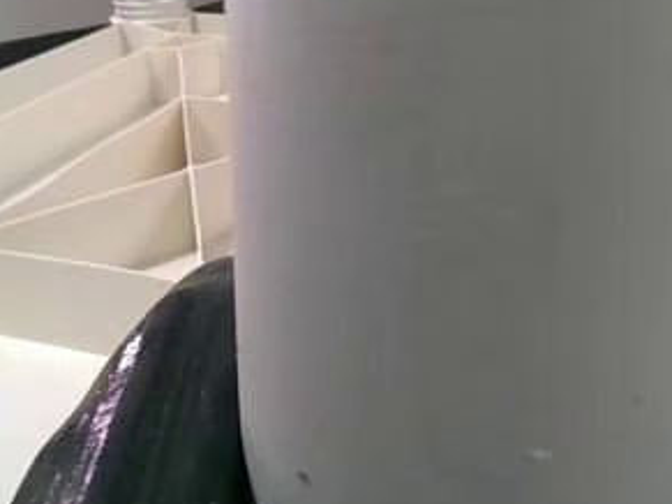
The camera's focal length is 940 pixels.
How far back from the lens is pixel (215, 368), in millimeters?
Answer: approx. 67 millimeters
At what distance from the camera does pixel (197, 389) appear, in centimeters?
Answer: approx. 6.5 centimeters
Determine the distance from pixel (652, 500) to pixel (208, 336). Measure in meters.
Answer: approx. 0.032 meters
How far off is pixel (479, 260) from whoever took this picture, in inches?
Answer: approx. 2.0 inches
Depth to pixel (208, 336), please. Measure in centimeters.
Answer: approx. 6.9 centimeters
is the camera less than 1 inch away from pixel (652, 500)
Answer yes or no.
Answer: no
